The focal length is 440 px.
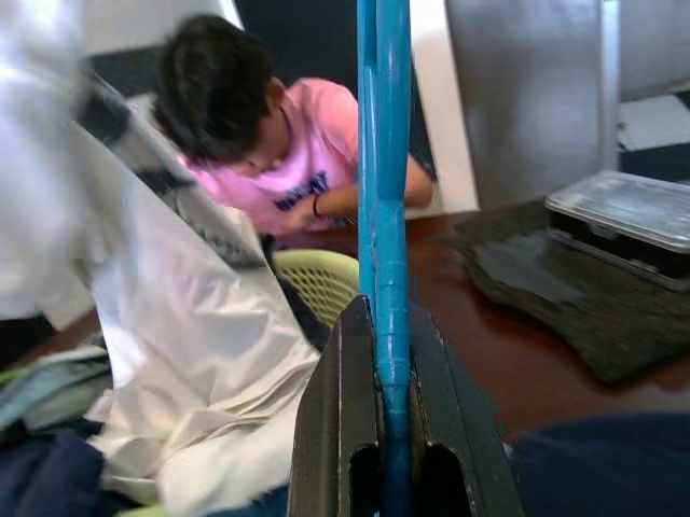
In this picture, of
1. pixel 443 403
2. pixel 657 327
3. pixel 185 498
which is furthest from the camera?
pixel 657 327

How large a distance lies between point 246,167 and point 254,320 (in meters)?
0.522

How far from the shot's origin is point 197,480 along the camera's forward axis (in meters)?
0.230

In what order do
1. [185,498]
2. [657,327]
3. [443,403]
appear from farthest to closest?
[657,327], [185,498], [443,403]

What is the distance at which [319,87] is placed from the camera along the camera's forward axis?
797 millimetres

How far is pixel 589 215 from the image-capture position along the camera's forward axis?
0.425 m

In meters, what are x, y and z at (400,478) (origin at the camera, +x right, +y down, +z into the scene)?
(0.009, 0.037, 0.070)

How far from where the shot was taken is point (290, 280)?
0.455 metres

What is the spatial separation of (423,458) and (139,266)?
246mm

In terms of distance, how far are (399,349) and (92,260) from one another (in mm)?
245

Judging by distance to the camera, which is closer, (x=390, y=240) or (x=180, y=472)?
(x=390, y=240)

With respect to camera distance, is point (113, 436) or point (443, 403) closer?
point (443, 403)

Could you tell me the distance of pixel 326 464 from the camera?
0.062 meters

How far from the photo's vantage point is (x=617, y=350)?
31.8 centimetres

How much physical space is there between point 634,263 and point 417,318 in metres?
0.382

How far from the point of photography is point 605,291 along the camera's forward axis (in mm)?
379

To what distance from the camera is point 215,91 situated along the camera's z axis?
0.598 metres

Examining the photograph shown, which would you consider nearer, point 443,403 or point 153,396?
point 443,403

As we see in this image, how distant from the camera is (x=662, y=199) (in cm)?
40.9

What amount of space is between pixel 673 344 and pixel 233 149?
579mm

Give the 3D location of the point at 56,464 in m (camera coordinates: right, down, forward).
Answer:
(-0.157, 0.115, 0.233)

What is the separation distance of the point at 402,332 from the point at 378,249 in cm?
1.6

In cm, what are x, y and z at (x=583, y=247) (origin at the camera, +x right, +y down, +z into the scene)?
(23.9, -0.5, 43.8)
